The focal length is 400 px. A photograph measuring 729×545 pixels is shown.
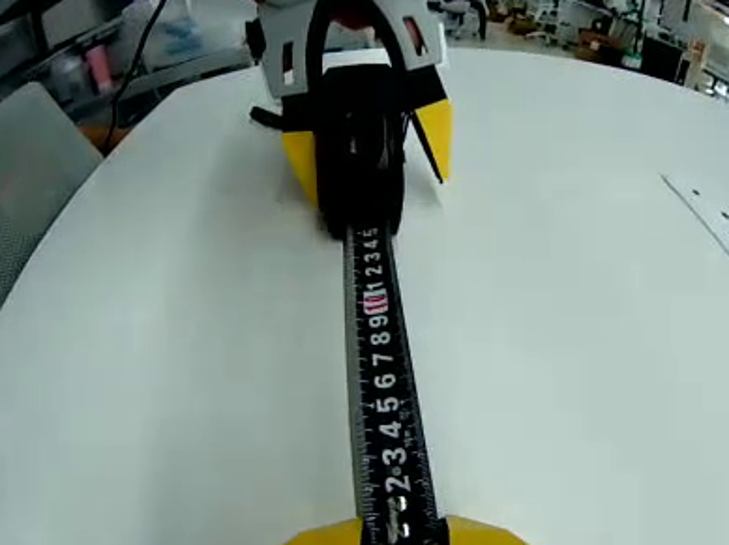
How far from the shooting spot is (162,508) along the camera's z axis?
123mm

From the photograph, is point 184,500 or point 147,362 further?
point 147,362

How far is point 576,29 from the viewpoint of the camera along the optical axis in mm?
3620

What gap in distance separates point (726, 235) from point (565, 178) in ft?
0.48

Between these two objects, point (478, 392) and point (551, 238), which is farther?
point (551, 238)

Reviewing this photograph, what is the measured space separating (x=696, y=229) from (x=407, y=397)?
0.26 meters

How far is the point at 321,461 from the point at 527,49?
451.4cm

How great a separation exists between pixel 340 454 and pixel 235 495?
4.4 cm

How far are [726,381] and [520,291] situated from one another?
12.5 centimetres

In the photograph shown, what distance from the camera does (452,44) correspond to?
3.56m

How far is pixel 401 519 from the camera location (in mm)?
105

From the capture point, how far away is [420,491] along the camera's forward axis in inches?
4.37

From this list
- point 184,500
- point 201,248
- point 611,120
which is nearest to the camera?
point 184,500

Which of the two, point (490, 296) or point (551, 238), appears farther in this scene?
point (551, 238)

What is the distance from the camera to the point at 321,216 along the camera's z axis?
9.58 inches

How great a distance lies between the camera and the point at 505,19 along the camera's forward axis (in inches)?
166.62

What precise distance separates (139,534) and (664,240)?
0.33 m

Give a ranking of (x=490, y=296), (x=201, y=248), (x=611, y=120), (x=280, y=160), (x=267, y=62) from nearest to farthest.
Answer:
(x=490, y=296) → (x=267, y=62) → (x=201, y=248) → (x=280, y=160) → (x=611, y=120)

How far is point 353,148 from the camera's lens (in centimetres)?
19.4

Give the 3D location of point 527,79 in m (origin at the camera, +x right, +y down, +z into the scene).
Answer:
(0.206, -0.268, 0.456)

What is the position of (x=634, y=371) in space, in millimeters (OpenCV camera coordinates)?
(122, 42, 146)

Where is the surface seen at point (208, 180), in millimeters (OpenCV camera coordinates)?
(-126, -77, 299)

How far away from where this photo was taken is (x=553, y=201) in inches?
9.56
